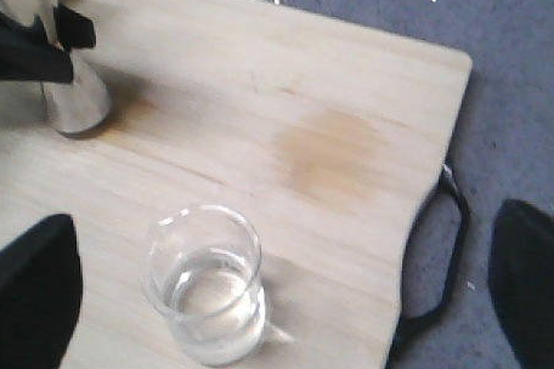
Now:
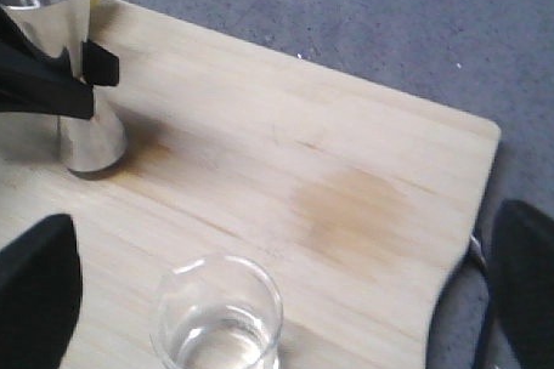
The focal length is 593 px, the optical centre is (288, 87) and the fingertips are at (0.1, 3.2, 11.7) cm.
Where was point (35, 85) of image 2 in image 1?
[13, 55]
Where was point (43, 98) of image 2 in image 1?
[22, 67]
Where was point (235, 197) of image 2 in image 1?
[218, 146]
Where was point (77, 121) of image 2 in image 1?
[59, 86]
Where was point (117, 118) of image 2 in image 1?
[99, 78]
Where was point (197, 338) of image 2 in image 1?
[188, 279]
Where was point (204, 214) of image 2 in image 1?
[190, 164]
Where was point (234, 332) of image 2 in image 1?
[221, 270]
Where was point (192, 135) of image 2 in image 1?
[174, 88]
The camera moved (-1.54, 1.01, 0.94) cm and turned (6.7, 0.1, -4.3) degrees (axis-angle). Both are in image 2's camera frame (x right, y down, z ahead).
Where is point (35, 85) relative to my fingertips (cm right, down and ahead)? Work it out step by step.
Same point in image 1: (13, 55)
Lens distortion: small
With the camera's turn undone = (13, 55) rotated by (-6.7, -0.1, 4.3) degrees = (13, 104)
Parallax in x = 13 − 35 = -22 px
Pixels from centre = 13 − 288 = -275 px
Depth = (focal length × move right − pixels from centre × move ahead) ÷ parallax = (593 × (-1.54) − (-275) × 0.94) ÷ (-22) = (-913.22 − (-258.5)) ÷ (-22) = -654.72 ÷ (-22) = 29.8 cm
Right of the camera = (x − centre x) × depth ÷ focal length = (35 − 288) × 29.8 ÷ 593 = -12.7 cm
Down from the camera = (y − centre y) × depth ÷ focal length = (85 − 87) × 29.8 ÷ 593 = -0.1 cm
From the fingertips = (right, down, depth) − fingertips = (-12.7, -0.1, 29.8) − (0.1, 3.2, 11.7) = (-12.8, -3.3, 18.1) cm
Between the fingers? no
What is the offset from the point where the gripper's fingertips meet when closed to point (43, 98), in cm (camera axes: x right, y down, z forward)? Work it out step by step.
Same point in image 1: (22, 67)
Lens distortion: small, but the point shifts too little to triangulate reliably
Depth by eye ≈ 30.0 cm
Right of the camera = (x − centre x) × depth ÷ focal length = (43 − 288) × 30.0 ÷ 593 = -12.4 cm
Down from the camera = (y − centre y) × depth ÷ focal length = (98 − 87) × 30.0 ÷ 593 = 0.6 cm
From the fingertips = (right, down, depth) − fingertips = (-12.4, 0.6, 30.0) − (0.1, 3.2, 11.7) = (-12.5, -2.6, 18.3) cm
Between the fingers? no
